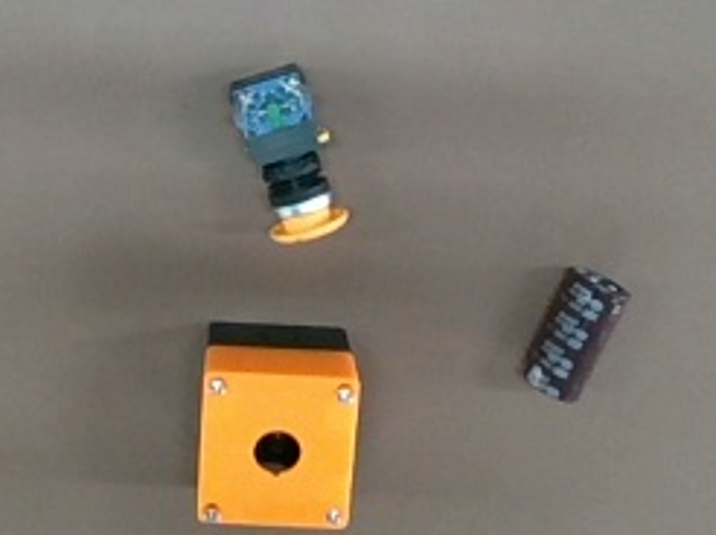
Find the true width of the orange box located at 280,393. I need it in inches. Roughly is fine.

I'd say 3 inches.

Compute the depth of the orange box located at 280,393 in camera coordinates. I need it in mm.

The camera is 517 millimeters from the orange box located at 280,393.

